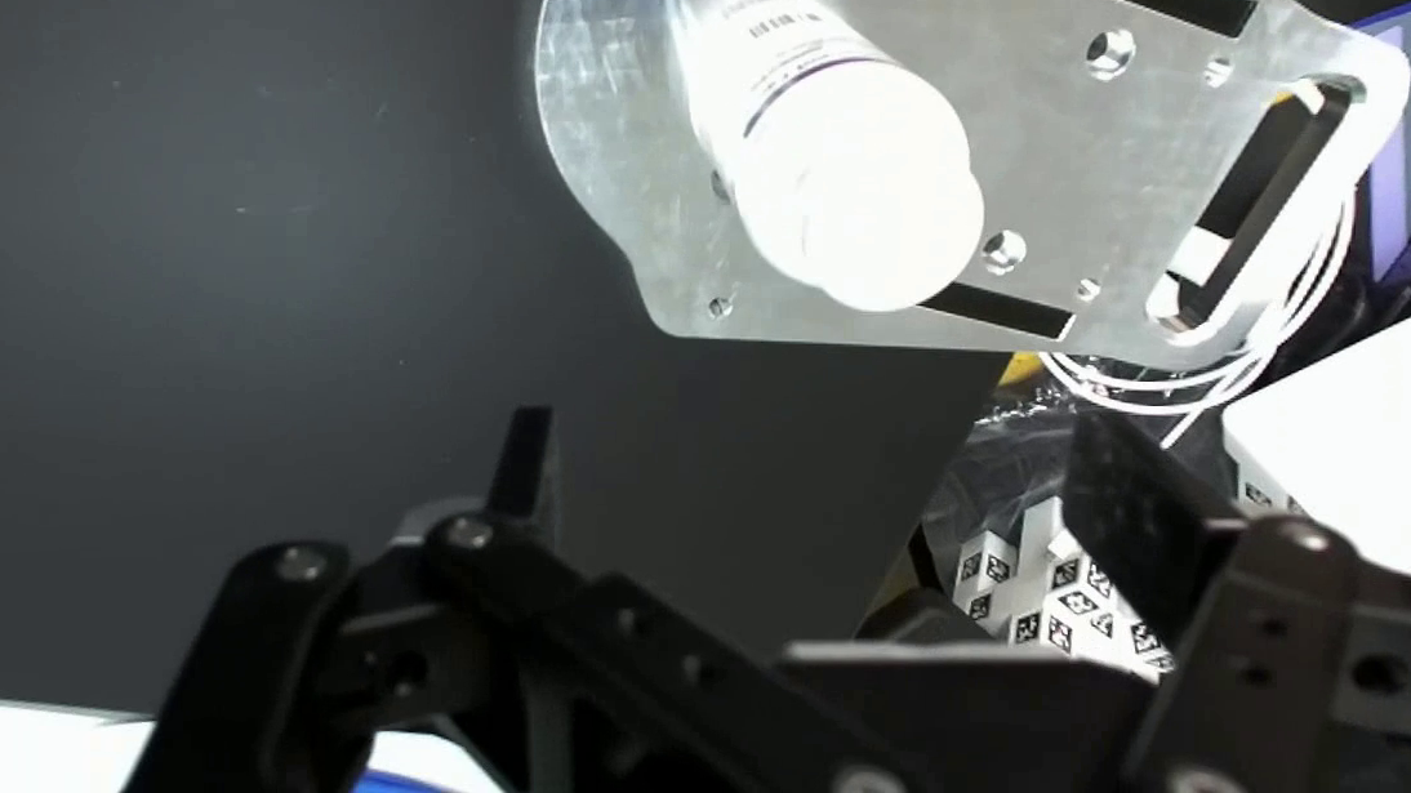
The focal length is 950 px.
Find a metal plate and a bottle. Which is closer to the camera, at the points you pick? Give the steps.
Metal plate: at (1036, 134), depth ≈ 30.4 cm
Bottle: at (842, 160), depth ≈ 19.0 cm
Comparison: 19.0 < 30.4
Closer: bottle
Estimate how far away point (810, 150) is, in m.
0.19
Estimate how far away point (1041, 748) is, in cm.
8.4
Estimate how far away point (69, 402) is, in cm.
34.0
